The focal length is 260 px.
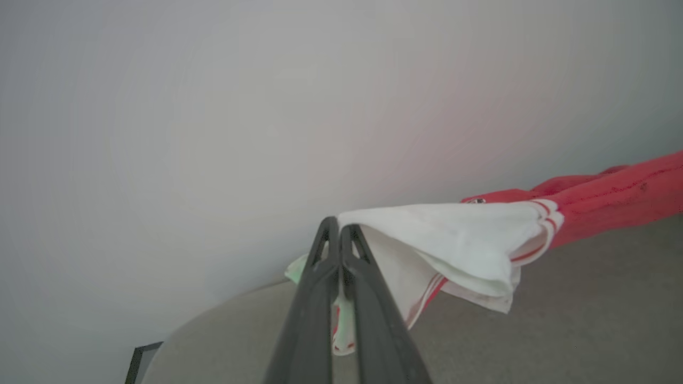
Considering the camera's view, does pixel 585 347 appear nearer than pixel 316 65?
Yes

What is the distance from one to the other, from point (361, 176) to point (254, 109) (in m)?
0.181

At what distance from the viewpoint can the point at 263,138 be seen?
1.183ft

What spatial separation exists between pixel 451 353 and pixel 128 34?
0.452 metres

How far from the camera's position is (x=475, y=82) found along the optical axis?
342mm

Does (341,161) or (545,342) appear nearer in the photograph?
(545,342)

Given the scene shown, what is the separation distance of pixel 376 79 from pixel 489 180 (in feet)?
0.817

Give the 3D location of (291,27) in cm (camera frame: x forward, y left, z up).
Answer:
(29.5, 5.7, 18.0)

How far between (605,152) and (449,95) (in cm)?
29.5

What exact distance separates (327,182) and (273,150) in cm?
9.7

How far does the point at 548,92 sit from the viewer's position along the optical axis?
1.121ft

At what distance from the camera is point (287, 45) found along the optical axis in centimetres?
30.5

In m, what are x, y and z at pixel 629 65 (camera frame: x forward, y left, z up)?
(0.332, -0.390, 0.163)

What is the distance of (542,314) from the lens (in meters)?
0.228

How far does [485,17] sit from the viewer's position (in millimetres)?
310

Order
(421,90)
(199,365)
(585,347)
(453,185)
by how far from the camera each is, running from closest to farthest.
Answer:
(585,347), (199,365), (421,90), (453,185)

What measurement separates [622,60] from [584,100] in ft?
0.234

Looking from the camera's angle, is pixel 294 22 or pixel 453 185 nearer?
pixel 294 22

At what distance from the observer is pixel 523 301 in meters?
0.240

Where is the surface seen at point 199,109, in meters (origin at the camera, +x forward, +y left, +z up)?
(0.327, 0.178, 0.095)

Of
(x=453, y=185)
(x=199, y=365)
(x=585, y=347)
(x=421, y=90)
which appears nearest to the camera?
(x=585, y=347)

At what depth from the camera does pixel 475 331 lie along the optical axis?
9.04 inches

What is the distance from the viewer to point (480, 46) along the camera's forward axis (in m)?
0.326
